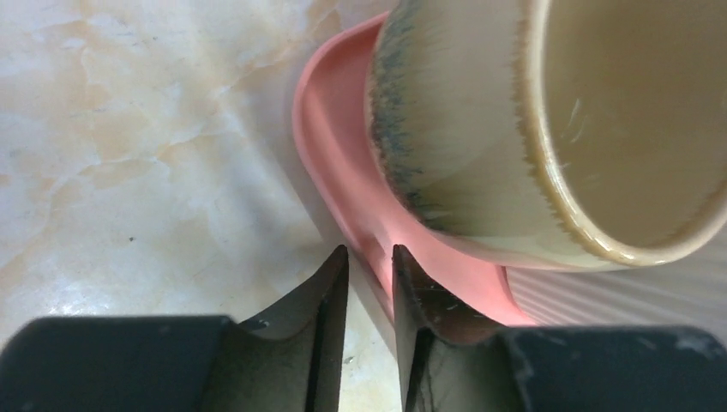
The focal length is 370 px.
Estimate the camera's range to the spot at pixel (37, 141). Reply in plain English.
From the viewpoint of this photo, the spot at pixel (37, 141) is 0.112 m away.

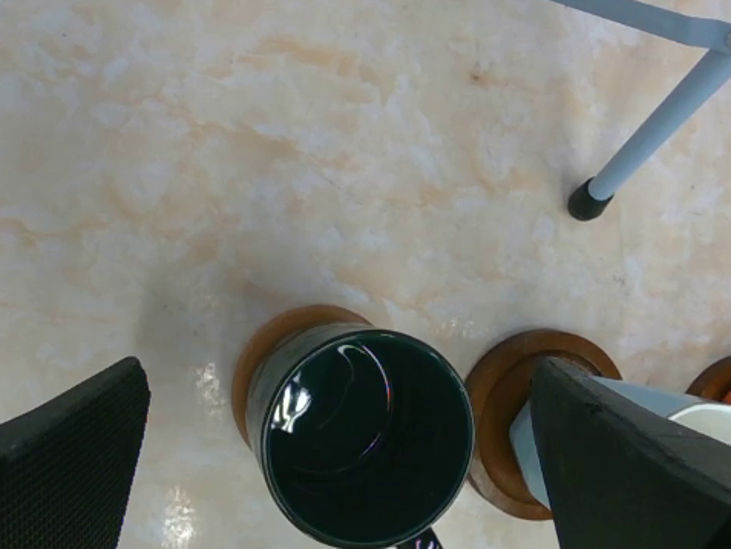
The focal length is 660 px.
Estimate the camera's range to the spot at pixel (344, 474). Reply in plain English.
From the viewpoint of this photo, the spot at pixel (344, 474) is 0.336 m away.

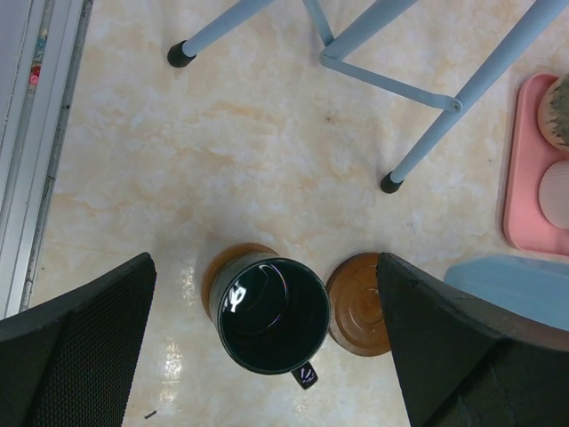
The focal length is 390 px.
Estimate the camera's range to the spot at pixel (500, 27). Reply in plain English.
From the viewpoint of this photo, the spot at pixel (500, 27) is 0.474 m away.

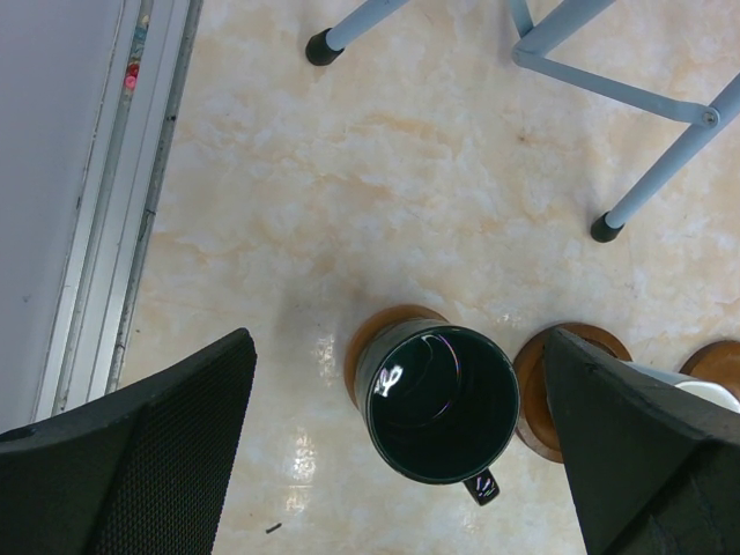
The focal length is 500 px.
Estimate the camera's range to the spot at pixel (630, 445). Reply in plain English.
From the viewpoint of this photo, the spot at pixel (630, 445) is 0.090 m away.

